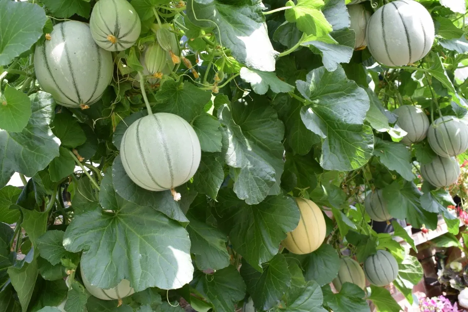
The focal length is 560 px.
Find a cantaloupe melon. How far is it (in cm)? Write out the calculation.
Location: (72, 65)
Opposite edges: (57, 24), (87, 105)
Apparent size = √((87 - 57)² + (105 - 24)²) = 86 px
Real size ≈ 13.0 cm
Depth = focal length · real size / apparent size = 560 · 13.0 / 86 = 84.7 cm
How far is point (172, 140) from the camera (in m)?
0.818
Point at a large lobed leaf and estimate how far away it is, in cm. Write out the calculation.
Location: (129, 244)
Opposite edges: (71, 221), (192, 269)
Apparent size = √((192 - 71)² + (269 - 221)²) = 130 px
Real size ≈ 20.4 cm
Depth = focal length · real size / apparent size = 560 · 20.4 / 130 = 87.9 cm
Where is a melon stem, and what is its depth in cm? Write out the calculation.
Location: (144, 93)
Opposite edges: (139, 71), (150, 114)
Apparent size = √((150 - 139)² + (114 - 71)²) = 44 px
Real size ≈ 6.9 cm
Depth = focal length · real size / apparent size = 560 · 6.9 / 44 = 87.8 cm
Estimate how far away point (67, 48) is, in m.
0.838
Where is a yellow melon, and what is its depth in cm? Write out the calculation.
Location: (306, 229)
Opposite edges: (300, 254), (314, 202)
Apparent size = √((314 - 300)² + (254 - 202)²) = 54 px
Real size ≈ 12.1 cm
Depth = focal length · real size / apparent size = 560 · 12.1 / 54 = 125.5 cm
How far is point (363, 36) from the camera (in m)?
1.249
